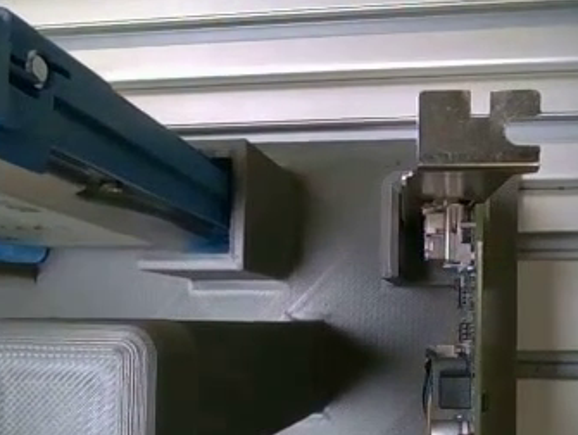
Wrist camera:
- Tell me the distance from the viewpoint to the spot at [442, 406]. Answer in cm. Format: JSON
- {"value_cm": 14}
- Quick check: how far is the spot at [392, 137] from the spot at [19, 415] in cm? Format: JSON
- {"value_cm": 17}
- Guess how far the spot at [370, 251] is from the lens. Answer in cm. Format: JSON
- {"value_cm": 23}
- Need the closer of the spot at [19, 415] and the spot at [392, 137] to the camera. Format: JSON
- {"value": "spot at [19, 415]"}
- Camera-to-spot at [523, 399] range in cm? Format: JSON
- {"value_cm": 21}
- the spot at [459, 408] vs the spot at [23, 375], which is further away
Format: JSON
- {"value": "spot at [459, 408]"}
